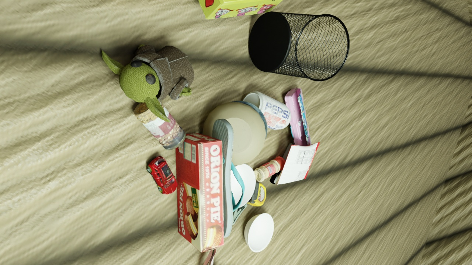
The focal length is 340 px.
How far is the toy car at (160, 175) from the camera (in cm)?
72.4
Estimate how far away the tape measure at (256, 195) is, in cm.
93.8
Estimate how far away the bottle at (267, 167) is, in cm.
97.0
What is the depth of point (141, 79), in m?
0.601
